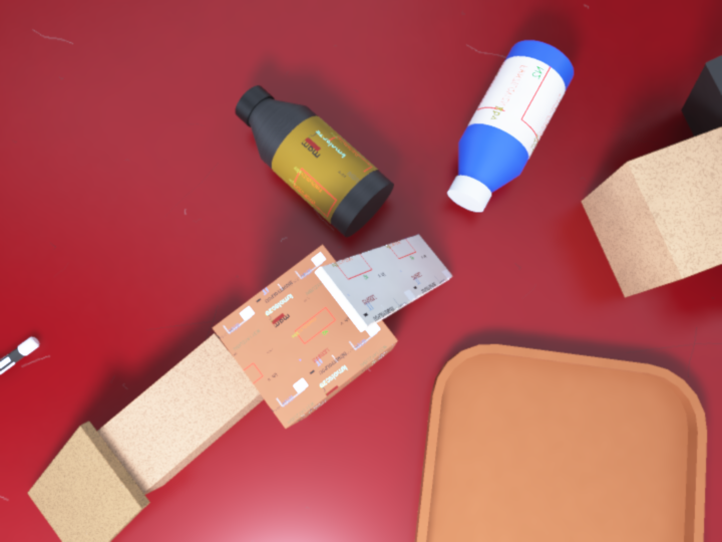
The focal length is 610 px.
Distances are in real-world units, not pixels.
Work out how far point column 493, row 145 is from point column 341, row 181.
About 0.11 meters
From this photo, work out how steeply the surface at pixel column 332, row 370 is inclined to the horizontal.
About 0 degrees
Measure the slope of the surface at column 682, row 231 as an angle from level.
About 0 degrees
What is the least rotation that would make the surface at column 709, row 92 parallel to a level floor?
About 70 degrees
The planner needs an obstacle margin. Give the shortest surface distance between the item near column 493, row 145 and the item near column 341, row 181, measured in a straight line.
About 0.04 meters
